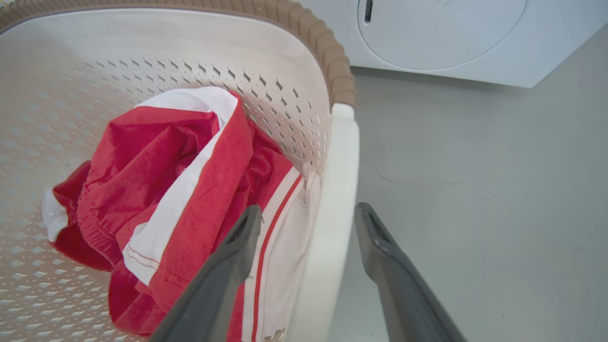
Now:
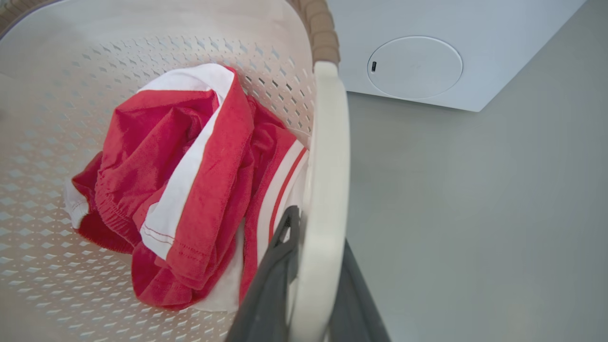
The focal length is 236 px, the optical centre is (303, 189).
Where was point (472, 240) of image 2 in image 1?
[426, 264]
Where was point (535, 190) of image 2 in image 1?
[490, 200]
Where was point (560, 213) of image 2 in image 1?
[519, 226]
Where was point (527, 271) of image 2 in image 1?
[490, 299]
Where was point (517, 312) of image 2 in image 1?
out of view
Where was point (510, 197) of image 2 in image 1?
[464, 210]
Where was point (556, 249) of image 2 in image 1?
[519, 269]
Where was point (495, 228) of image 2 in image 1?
[450, 247]
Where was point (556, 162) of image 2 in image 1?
[509, 168]
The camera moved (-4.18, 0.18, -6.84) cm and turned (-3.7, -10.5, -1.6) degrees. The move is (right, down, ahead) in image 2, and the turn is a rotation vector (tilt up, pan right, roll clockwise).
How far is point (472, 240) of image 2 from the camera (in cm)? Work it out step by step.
Same point in image 1: (426, 264)
Lens distortion: small
Corrected for the turn = (426, 264) rotated by (3.7, 10.5, 1.6) degrees = (482, 260)
Shift in y = 260 - 240 = 20 px
Pixels from centre = 260 - 189 = 71 px
Depth = (focal length · move down - pixels from centre · move ahead) / shift = (236 · 0.18 - 71 · (-6.84)) / 20 = (42.48 - (-485.64)) / 20 = 528.12 / 20 = 26.4 cm
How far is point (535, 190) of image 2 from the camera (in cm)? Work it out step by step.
Same point in image 1: (490, 200)
Lens distortion: too large to triangulate
Depth ≈ 26.1 cm
